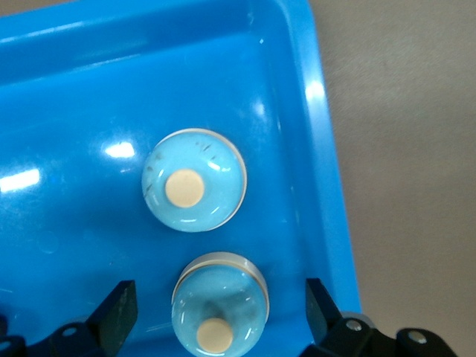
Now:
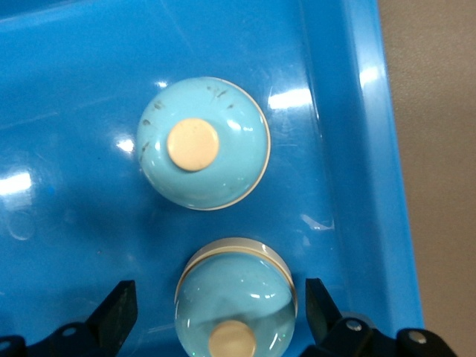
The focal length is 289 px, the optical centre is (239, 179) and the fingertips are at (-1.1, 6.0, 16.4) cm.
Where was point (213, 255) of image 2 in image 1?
[202, 267]
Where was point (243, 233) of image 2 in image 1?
[227, 248]
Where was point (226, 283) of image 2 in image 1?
[211, 289]
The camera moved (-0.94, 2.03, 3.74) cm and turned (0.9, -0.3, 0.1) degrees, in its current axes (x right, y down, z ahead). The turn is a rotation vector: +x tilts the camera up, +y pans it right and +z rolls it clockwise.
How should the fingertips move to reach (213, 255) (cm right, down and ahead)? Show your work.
Same point in image 1: (202, 267)
Lens distortion: small
Corrected for the turn = (202, 267) rotated by (-0.9, 0.3, -0.1) degrees = (204, 272)
Shift in y = 272 - 255 = 17 px
Pixels from centre = 272 - 179 = 93 px
Depth = (focal length * move down - pixels from centre * move ahead) / shift = (289 * 2.03 - 93 * 3.74) / 17 = (586.67 - 347.82) / 17 = 238.85 / 17 = 14.0 cm
Right of the camera = (x - centre x) * depth / focal length = (213 - 239) * 14.0 / 289 = -1.3 cm
Down from the camera = (y - centre y) * depth / focal length = (255 - 179) * 14.0 / 289 = 3.7 cm
Offset = (right, down, depth) - fingertips = (-1.3, 3.7, 14.0) - (-1.1, 6.0, 16.4) = (-0.2, -2.3, -2.4) cm
Is that point where the fingertips would close? no
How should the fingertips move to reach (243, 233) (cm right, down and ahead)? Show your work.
Same point in image 1: (227, 248)
Lens distortion: small
Corrected for the turn = (227, 248) rotated by (-0.9, 0.3, -0.1) degrees = (229, 253)
Shift in y = 253 - 233 = 20 px
Pixels from centre = 253 - 179 = 74 px
Depth = (focal length * move down - pixels from centre * move ahead) / shift = (289 * 2.03 - 74 * 3.74) / 20 = (586.67 - 276.76) / 20 = 309.91 / 20 = 15.5 cm
Right of the camera = (x - centre x) * depth / focal length = (243 - 239) * 15.5 / 289 = 0.2 cm
Down from the camera = (y - centre y) * depth / focal length = (233 - 179) * 15.5 / 289 = 2.9 cm
Offset = (right, down, depth) - fingertips = (0.2, 2.9, 15.5) - (-1.1, 6.0, 16.4) = (1.3, -3.1, -0.9) cm
Is that point where the fingertips would close? no
